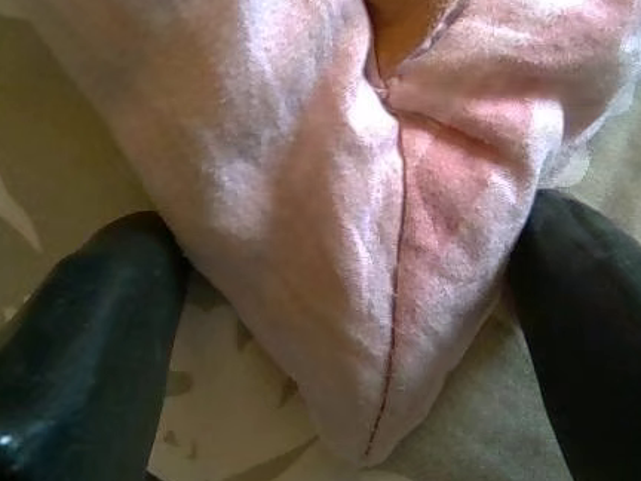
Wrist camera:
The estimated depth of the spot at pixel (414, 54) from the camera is 83 mm.
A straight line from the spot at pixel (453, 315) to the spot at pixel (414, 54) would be 38 mm long.
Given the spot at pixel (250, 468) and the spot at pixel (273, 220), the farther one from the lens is the spot at pixel (250, 468).
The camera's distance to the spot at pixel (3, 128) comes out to 94 mm.
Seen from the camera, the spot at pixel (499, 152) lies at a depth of 84 mm.
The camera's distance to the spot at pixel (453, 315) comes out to 87 mm.
